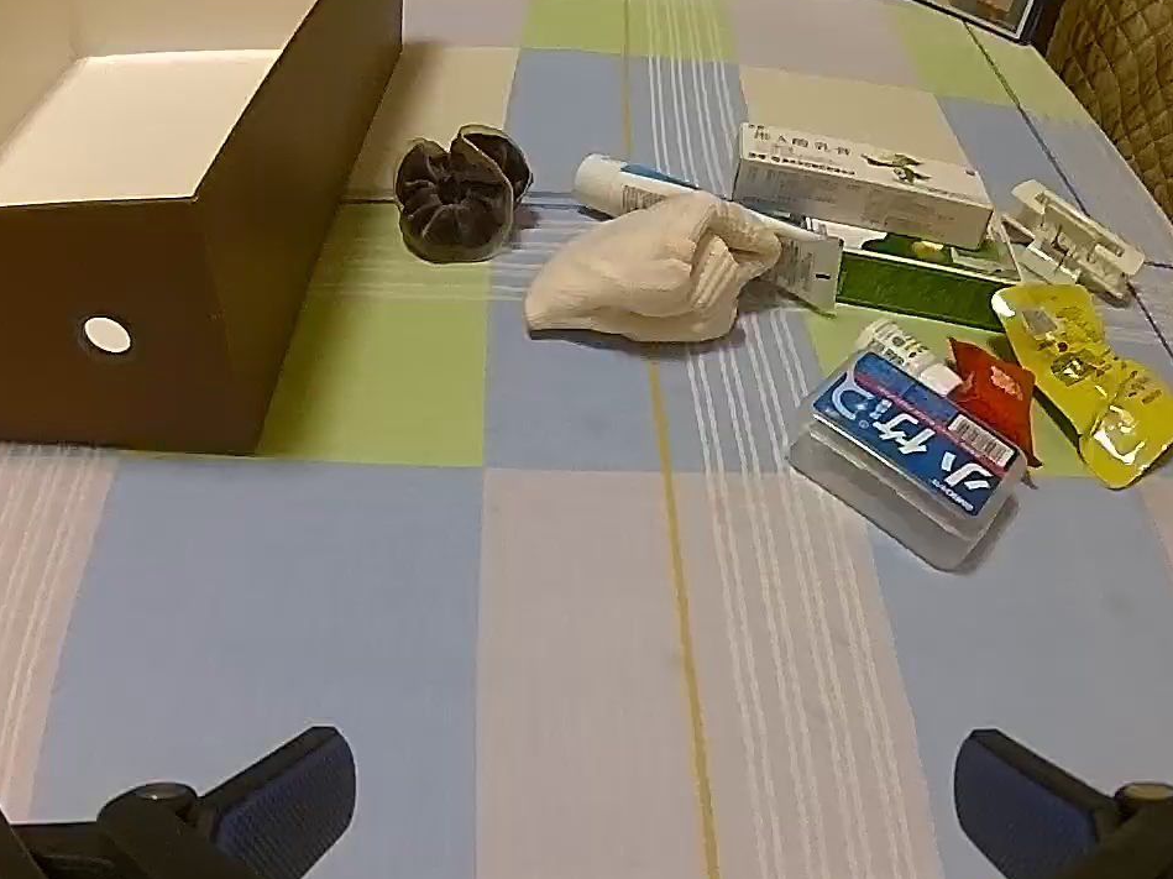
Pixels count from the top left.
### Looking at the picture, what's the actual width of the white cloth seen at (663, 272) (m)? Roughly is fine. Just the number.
0.05

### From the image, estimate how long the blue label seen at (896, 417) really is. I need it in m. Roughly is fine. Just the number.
0.07

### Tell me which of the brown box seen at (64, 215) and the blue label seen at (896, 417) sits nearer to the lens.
brown box

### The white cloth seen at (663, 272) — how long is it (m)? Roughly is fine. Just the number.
0.10

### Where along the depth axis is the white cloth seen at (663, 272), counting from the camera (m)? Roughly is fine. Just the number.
0.34

